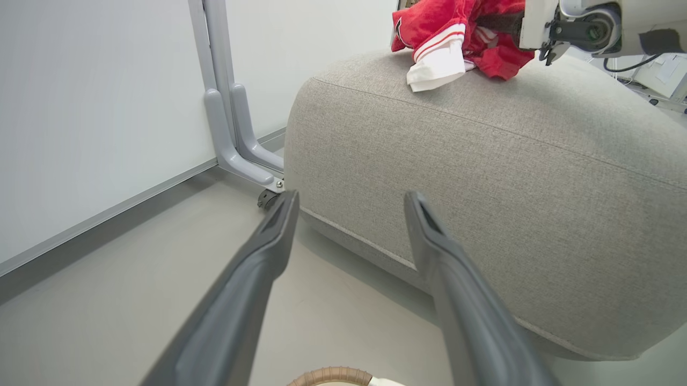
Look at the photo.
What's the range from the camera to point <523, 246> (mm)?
282
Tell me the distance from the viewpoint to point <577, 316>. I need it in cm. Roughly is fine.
28
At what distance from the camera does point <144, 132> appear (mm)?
470
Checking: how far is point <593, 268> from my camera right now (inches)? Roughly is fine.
10
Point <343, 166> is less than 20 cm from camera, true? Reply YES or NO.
NO
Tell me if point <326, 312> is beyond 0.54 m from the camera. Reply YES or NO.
NO
